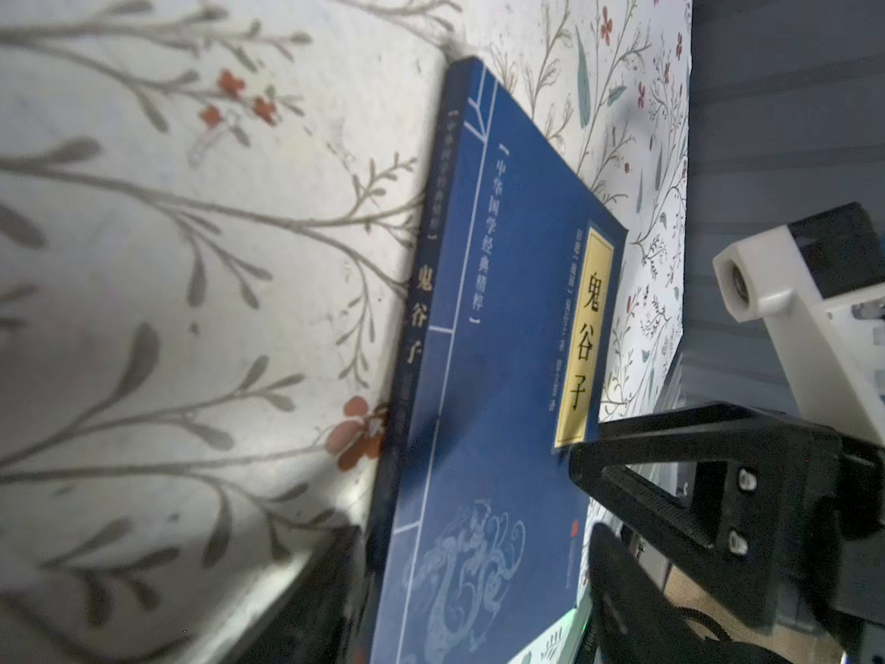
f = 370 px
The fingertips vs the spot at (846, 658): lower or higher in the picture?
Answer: higher
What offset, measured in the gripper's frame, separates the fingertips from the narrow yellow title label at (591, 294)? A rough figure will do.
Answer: 5 centimeters right / 3 centimeters up / 9 centimeters forward
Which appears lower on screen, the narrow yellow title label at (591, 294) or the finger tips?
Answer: the finger tips
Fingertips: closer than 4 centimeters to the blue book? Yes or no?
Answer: yes
